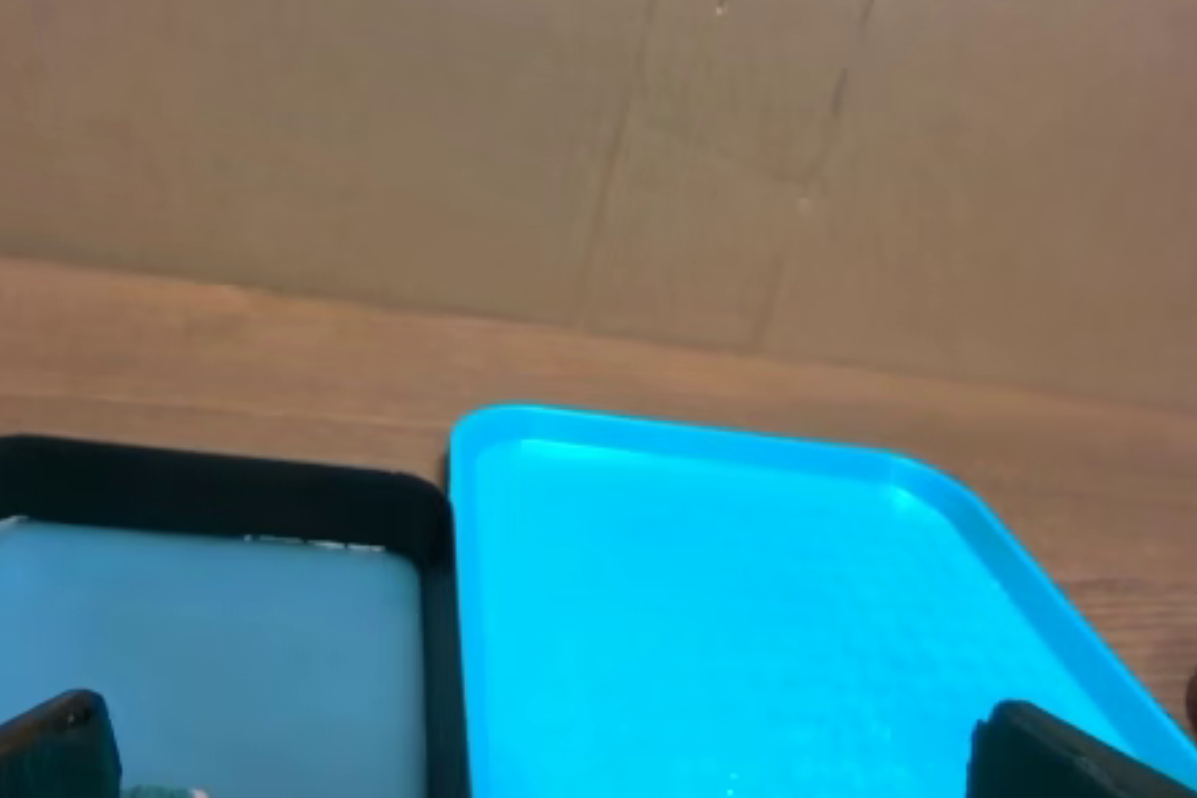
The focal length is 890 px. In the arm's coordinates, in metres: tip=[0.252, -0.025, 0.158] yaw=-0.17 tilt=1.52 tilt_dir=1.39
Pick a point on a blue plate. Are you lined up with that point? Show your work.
Blue plate: pixel (755, 606)
Going straight down, the gripper lands: below the picture
Gap right in the picture ≈ 0.132 m
Gap up in the picture ≈ 0.243 m
Picture right, in the arm's axes = (cos(yaw), sin(yaw)) = (cos(-0.17), sin(-0.17)) = (0.986, -0.169)
Picture up, in the arm's axes = (-sin(yaw), cos(yaw)) = (0.169, 0.986)
Move = gap right × picture right + gap up × picture up = 0.132 × (0.986, -0.169) + 0.243 × (0.169, 0.986) = (0.171, 0.217) m
Target = tip + move = (0.252, -0.025) + (0.171, 0.217) = (0.423, 0.192) m
Length of the move = √(0.171² + 0.217²) = 0.276 m
Lined up (within 0.02 m)? 0.276 ≥ 0.02, so no
